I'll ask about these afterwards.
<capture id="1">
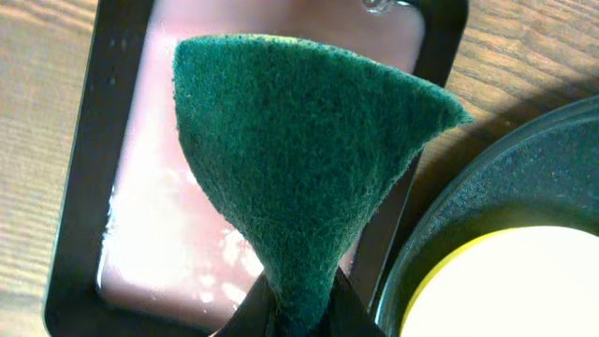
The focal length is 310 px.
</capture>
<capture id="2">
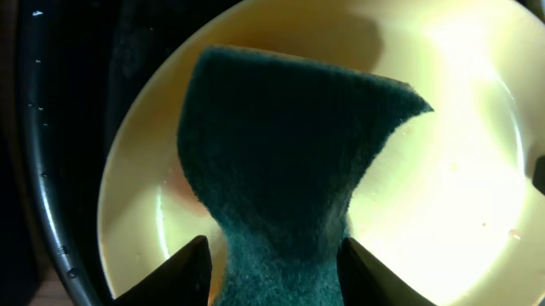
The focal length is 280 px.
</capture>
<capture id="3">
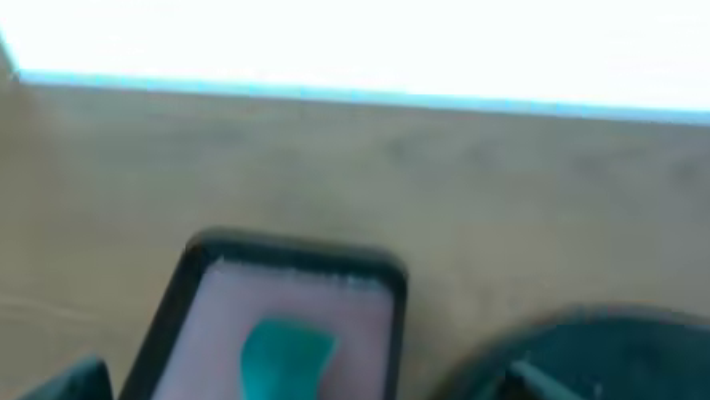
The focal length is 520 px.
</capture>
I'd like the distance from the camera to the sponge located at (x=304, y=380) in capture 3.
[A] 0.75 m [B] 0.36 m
B
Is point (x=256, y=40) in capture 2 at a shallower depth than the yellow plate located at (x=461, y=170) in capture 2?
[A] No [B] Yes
B
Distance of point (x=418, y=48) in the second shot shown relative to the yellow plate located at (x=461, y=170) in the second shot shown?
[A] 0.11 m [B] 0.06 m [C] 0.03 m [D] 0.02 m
B
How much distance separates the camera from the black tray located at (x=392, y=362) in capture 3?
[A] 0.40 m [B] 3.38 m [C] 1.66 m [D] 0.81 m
A
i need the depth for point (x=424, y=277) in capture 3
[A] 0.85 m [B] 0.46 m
B
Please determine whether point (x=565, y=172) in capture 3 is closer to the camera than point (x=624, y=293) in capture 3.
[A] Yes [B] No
B
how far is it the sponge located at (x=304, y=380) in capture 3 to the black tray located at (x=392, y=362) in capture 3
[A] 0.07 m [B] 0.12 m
A
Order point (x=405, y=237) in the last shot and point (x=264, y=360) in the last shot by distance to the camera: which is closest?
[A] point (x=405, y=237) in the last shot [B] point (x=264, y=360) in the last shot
B
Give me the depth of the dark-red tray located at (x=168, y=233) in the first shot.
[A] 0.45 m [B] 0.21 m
B
